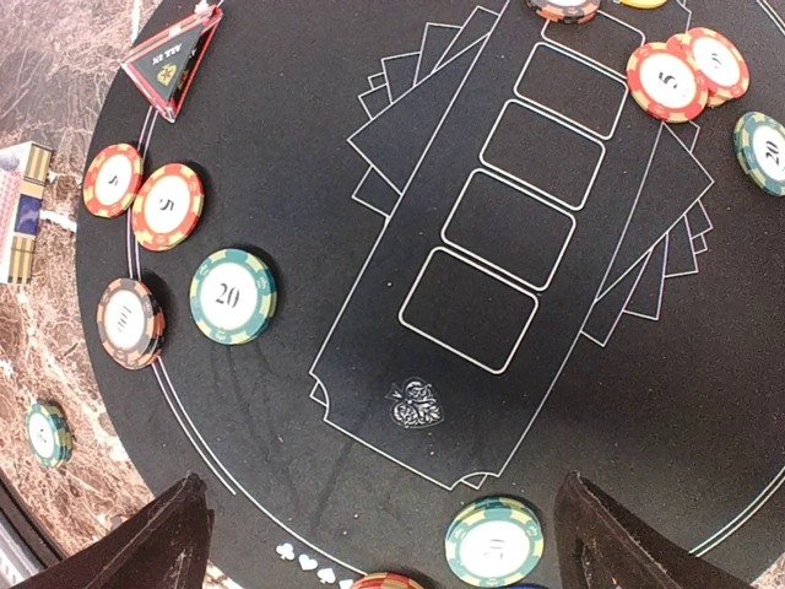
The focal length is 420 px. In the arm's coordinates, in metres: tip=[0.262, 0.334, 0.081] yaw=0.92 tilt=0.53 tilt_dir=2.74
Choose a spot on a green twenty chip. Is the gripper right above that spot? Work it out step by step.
Green twenty chip: at (234, 296)
Where the gripper would land: (407, 439)
Error right in the picture ≈ -0.070 m
Error up in the picture ≈ 0.057 m
Picture right, in the arm's axes = (cos(yaw), sin(yaw)) = (cos(0.92), sin(0.92)) = (0.606, 0.796)
Picture up, in the arm's axes = (-sin(yaw), cos(yaw)) = (-0.796, 0.606)
Move = error right × picture right + error up × picture up = -0.070 × (0.606, 0.796) + 0.057 × (-0.796, 0.606) = (-0.088, -0.021) m
Target = tip + move = (0.262, 0.334) + (-0.088, -0.021) = (0.174, 0.313) m
Distance to move = √((-0.088)² + (-0.021)²) = 0.090 m
Lined up (within 0.02 m)? 0.090 ≥ 0.02, so no
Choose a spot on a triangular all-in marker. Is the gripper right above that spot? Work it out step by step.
Triangular all-in marker: at (178, 63)
Where the gripper would land: (407, 439)
Error right in the picture ≈ -0.115 m
Error up in the picture ≈ 0.180 m
Picture right, in the arm's axes = (cos(yaw), sin(yaw)) = (cos(0.92), sin(0.92)) = (0.606, 0.796)
Picture up, in the arm's axes = (-sin(yaw), cos(yaw)) = (-0.796, 0.606)
Move = error right × picture right + error up × picture up = -0.115 × (0.606, 0.796) + 0.180 × (-0.796, 0.606) = (-0.213, 0.018) m
Target = tip + move = (0.262, 0.334) + (-0.213, 0.018) = (0.049, 0.352) m
Distance to move = √((-0.213)² + 0.018²) = 0.214 m
Lined up (within 0.02 m)? 0.214 ≥ 0.02, so no
